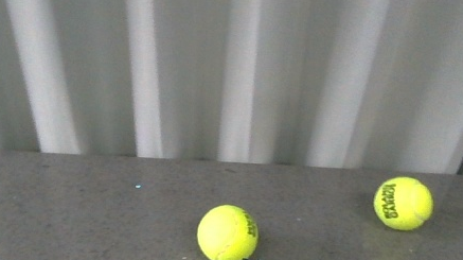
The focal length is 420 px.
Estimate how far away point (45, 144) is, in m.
0.673
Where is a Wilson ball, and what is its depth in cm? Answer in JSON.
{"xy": [228, 232], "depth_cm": 45.0}
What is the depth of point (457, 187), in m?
0.660
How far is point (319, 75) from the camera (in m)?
0.610
